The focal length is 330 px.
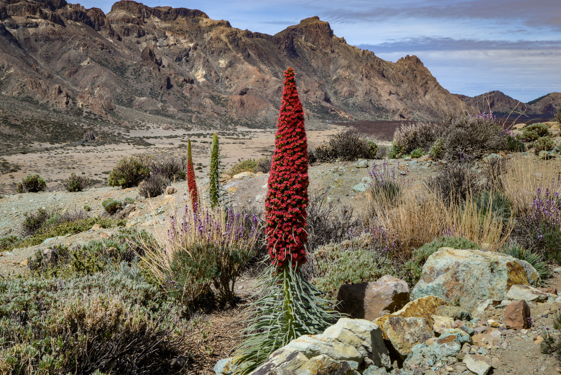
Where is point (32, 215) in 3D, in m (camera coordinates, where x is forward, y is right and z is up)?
(9.76, -7.41, -0.83)

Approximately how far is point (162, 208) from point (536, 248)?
25.0ft

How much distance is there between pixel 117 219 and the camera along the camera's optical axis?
29.5 ft

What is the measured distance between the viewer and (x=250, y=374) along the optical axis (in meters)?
2.08

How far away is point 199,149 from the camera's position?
41.7m

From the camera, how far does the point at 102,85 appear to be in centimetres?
7800

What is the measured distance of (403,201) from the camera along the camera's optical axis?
4.97 m

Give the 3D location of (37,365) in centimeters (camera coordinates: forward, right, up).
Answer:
(200, -149, -109)

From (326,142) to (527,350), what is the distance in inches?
370

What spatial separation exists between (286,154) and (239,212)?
2.78 meters

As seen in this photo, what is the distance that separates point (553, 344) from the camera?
2.11m

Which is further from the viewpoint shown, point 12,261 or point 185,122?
point 185,122

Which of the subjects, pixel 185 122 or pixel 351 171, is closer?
pixel 351 171

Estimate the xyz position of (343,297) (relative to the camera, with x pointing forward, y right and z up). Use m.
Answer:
(3.25, 0.62, -1.09)

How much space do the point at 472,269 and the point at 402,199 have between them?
257 centimetres

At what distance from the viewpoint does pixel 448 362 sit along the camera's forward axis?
7.42ft

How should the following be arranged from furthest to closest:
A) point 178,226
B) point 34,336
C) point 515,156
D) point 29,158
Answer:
point 29,158
point 515,156
point 178,226
point 34,336

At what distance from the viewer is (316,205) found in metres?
5.83

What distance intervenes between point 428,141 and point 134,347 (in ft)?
33.2

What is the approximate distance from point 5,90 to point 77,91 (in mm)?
14775

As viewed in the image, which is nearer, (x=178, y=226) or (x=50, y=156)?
(x=178, y=226)

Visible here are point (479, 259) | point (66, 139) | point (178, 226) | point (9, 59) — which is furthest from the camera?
point (9, 59)

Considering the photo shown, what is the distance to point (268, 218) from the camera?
2.42 metres
